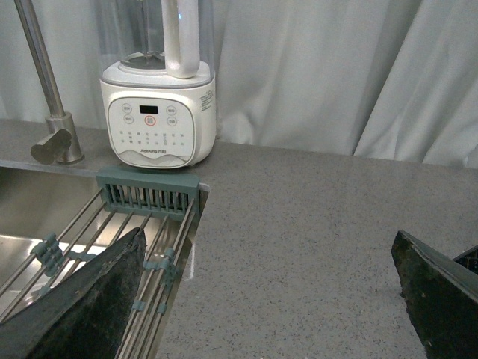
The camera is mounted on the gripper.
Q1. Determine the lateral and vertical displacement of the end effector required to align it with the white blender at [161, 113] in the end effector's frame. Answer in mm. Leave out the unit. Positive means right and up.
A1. (-136, -77)

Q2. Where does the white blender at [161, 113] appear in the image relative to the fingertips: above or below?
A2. above

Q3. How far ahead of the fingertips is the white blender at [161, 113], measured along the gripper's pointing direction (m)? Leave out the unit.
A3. 0.400

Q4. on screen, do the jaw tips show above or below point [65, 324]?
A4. above

